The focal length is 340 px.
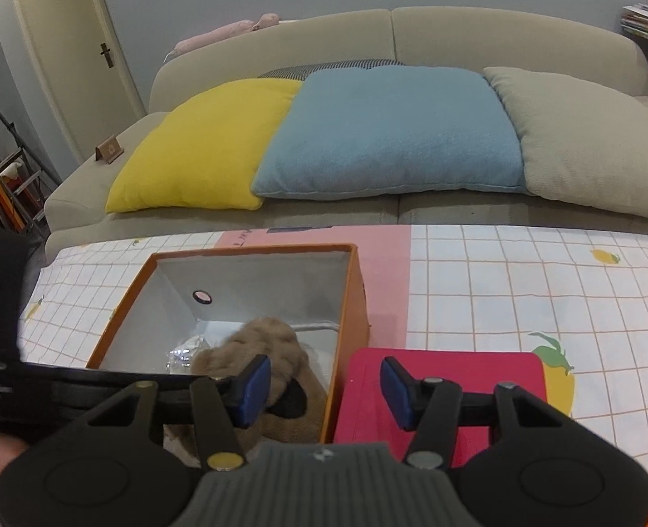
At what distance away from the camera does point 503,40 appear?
0.78 m

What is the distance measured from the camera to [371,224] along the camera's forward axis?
518 mm

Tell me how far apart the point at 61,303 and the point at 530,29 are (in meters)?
1.44

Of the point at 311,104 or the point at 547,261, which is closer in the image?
the point at 547,261

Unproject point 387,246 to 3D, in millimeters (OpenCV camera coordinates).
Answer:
(81, -23, 429)

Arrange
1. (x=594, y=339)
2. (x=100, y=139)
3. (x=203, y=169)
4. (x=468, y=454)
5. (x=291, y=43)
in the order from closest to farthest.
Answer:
(x=468, y=454) → (x=594, y=339) → (x=203, y=169) → (x=291, y=43) → (x=100, y=139)

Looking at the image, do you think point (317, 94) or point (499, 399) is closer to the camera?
point (499, 399)

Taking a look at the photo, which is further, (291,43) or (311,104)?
(291,43)

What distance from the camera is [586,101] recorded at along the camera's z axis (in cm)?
43.4

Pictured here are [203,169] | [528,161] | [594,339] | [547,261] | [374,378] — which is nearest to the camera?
[374,378]

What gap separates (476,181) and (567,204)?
0.16 metres

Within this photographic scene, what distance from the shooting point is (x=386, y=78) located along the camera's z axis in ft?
1.90

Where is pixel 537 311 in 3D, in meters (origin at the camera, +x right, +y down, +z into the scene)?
(0.231, 0.049, 0.312)

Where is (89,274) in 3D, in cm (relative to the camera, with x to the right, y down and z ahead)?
(-44.9, 1.5, 53.9)

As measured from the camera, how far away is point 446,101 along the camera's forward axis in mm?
498

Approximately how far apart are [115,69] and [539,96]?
9.942ft

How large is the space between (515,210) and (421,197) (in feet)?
0.48

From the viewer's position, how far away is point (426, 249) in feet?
1.34

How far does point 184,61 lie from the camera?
42.93 inches

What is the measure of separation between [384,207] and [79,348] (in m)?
0.53

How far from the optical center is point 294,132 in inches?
20.68

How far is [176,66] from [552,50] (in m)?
1.36

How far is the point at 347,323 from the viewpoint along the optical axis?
221mm
